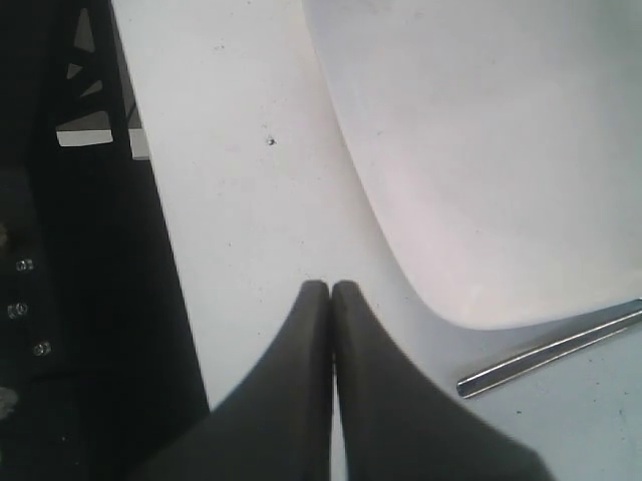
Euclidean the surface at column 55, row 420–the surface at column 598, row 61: 46 centimeters.
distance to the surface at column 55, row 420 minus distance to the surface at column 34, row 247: 8 centimeters.
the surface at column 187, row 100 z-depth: 31 centimeters.
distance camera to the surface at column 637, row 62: 25 centimeters.
